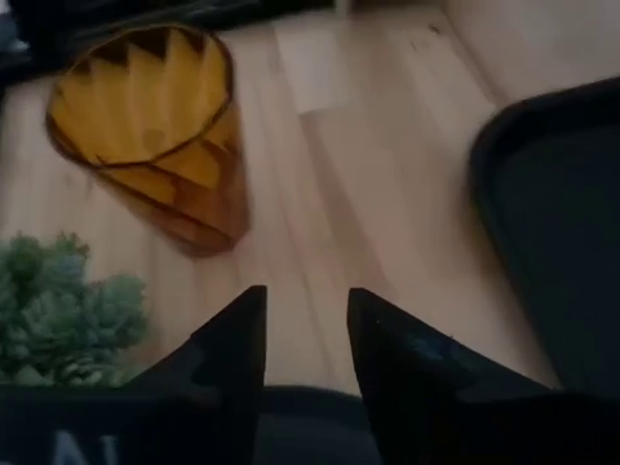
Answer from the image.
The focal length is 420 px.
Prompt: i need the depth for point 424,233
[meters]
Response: 0.259

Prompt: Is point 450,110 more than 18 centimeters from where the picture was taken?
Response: Yes.

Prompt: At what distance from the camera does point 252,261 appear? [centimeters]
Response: 25.7

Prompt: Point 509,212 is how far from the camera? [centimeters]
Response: 25.8

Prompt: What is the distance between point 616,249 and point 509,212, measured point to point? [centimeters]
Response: 5.8

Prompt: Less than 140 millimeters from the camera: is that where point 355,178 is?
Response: No.

